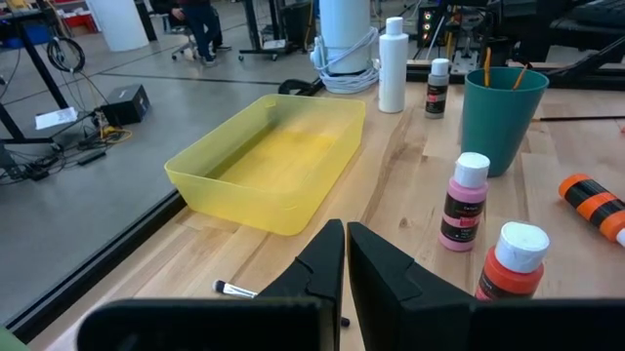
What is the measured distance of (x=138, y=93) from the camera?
2854mm

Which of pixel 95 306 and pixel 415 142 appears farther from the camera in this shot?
pixel 415 142

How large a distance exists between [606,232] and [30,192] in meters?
2.725

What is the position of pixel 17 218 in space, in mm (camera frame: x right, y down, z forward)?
(-1735, 235, 1822)

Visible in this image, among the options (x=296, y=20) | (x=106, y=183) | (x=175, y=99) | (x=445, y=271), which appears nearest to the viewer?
(x=445, y=271)

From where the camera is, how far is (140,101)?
2827 millimetres

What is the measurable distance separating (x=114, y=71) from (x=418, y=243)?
4.616 metres

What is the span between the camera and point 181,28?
11.802ft

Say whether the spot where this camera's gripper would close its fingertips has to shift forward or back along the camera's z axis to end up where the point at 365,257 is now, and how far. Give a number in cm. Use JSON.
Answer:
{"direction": "back", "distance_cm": 3.0}

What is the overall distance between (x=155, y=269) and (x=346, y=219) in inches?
8.50

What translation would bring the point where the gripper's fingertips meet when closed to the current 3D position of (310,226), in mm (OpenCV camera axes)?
(-16, 37, 262)

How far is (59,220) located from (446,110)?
2.085m

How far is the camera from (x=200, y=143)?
0.427 metres

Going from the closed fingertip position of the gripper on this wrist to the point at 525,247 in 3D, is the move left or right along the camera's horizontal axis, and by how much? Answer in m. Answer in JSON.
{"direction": "right", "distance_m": 0.116}

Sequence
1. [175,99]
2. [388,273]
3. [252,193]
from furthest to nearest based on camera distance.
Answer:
1. [175,99]
2. [252,193]
3. [388,273]

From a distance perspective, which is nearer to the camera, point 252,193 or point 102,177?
point 252,193

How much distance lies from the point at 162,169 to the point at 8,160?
1207 millimetres

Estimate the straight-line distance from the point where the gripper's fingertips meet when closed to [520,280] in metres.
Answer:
0.161

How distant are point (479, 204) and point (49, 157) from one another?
9.668 feet

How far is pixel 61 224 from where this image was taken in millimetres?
1726

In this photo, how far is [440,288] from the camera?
0.062 metres

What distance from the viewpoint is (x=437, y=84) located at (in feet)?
1.770

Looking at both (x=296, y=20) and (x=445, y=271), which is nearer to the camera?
(x=445, y=271)

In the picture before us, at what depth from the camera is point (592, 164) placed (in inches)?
16.55

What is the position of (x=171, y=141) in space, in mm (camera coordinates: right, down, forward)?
(-1058, -271, 2319)

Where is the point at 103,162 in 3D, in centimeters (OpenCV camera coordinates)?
(-149.5, -11.5, 220.9)

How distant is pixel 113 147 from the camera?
2.357m
